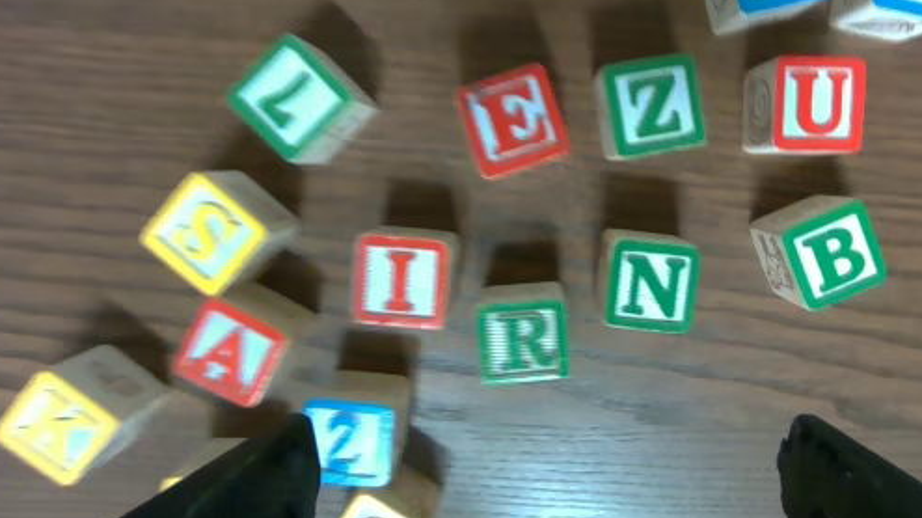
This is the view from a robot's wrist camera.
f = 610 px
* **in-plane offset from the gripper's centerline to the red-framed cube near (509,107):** left 0.011 m and up 0.025 m
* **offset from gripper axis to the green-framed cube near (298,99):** left 0.077 m and up 0.027 m
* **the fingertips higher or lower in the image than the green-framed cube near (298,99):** lower
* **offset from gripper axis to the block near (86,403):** left 0.151 m and down 0.065 m
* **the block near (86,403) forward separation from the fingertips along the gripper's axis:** 0.083 m
